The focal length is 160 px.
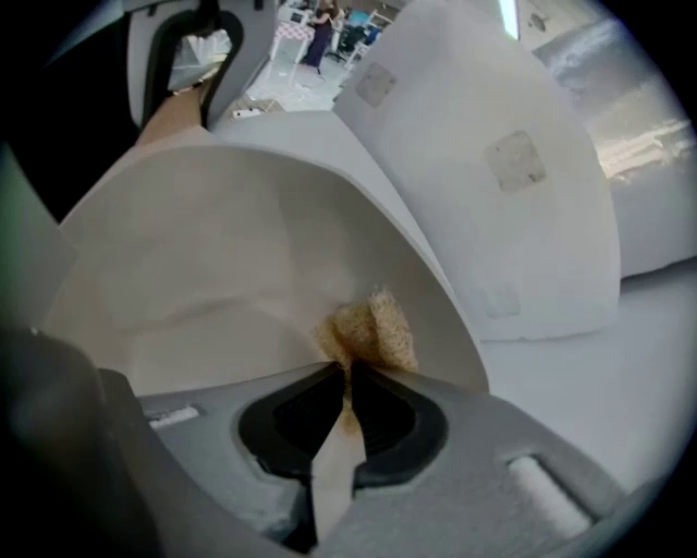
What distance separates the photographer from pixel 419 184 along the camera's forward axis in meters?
0.208

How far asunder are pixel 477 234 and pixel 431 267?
0.269ft

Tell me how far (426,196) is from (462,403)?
243 mm

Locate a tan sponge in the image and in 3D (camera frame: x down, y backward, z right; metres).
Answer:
(377, 332), at (0.039, -0.112, 0.019)

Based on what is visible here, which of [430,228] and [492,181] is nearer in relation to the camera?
[492,181]

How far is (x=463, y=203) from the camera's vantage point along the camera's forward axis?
0.596 ft

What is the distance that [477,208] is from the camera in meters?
0.172

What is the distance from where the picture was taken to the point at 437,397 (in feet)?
0.185

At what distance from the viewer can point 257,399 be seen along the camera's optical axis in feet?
0.170

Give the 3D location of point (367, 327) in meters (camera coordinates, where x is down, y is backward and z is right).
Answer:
(0.035, -0.114, 0.012)

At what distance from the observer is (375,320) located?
113 mm

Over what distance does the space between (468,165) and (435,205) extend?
71 millimetres

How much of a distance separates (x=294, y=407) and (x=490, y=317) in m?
0.311

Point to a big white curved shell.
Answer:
[523,162]

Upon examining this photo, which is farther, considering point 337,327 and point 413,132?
point 413,132

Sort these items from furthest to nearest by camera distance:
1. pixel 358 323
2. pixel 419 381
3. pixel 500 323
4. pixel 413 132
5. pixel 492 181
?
pixel 500 323 > pixel 413 132 > pixel 492 181 > pixel 358 323 > pixel 419 381

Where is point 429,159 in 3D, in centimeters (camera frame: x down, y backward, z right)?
(-15.8, -17.9, 10.5)

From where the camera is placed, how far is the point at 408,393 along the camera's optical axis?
6.2cm

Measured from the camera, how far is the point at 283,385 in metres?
0.067
